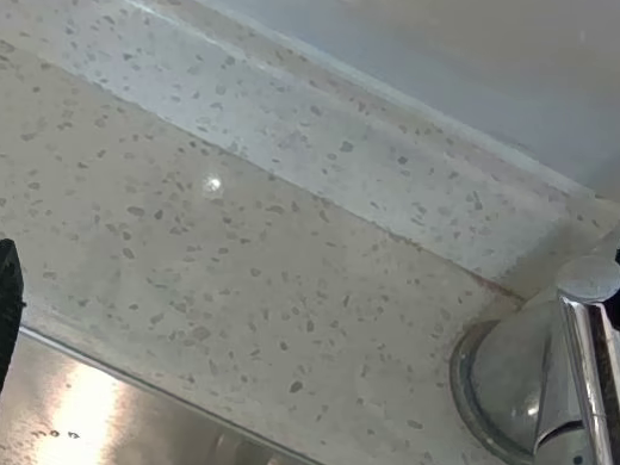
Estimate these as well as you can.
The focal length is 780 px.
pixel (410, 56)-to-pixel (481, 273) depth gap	1.7 inches
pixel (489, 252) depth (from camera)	11.4 inches
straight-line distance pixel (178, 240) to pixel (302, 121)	2.3 inches
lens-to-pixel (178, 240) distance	9.8 inches
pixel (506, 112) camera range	10.3 inches
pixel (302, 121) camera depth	10.5 inches
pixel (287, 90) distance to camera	10.4 inches
